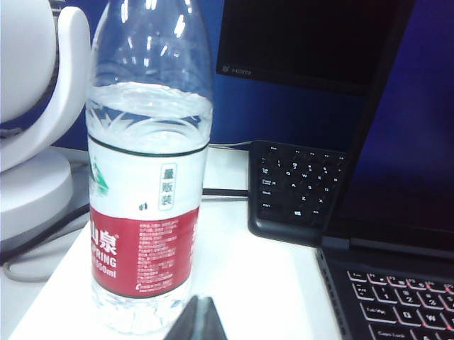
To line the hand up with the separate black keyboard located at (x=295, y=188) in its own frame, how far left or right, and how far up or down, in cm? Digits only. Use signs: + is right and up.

[+7.6, -10.8]

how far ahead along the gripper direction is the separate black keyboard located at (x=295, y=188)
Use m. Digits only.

0.236

